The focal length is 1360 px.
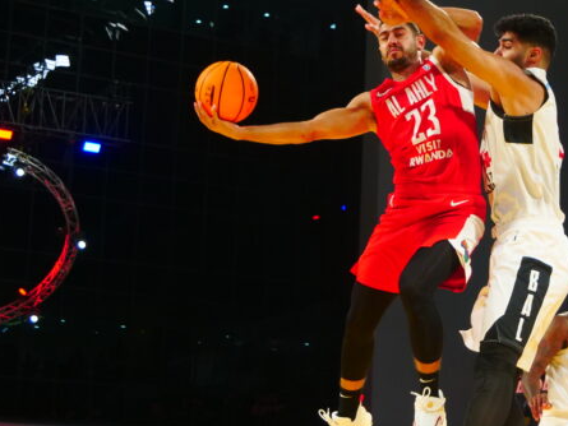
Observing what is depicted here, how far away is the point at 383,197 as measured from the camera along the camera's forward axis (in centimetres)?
2646

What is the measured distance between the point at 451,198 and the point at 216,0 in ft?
69.6

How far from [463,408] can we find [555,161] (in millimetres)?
21010

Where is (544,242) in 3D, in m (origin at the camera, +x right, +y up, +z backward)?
(1.08, -0.13, -5.59)

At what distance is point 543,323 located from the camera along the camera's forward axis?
5.62m

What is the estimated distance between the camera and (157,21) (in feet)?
86.0

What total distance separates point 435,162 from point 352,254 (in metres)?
21.1

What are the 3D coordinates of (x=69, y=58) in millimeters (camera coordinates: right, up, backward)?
(-3924, 2852, -25109)

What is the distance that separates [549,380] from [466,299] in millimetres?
18855

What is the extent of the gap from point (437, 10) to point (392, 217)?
123 centimetres

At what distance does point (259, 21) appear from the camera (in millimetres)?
27037

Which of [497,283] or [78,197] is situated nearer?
[497,283]

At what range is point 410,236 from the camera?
6016 mm

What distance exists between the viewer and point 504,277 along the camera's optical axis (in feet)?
18.4

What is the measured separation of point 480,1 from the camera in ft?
88.8

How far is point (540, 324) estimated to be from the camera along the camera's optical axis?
562cm

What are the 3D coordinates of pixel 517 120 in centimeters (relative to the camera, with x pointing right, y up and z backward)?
(96, 38, -553)

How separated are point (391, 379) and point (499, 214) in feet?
66.1

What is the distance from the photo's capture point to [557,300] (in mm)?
5639
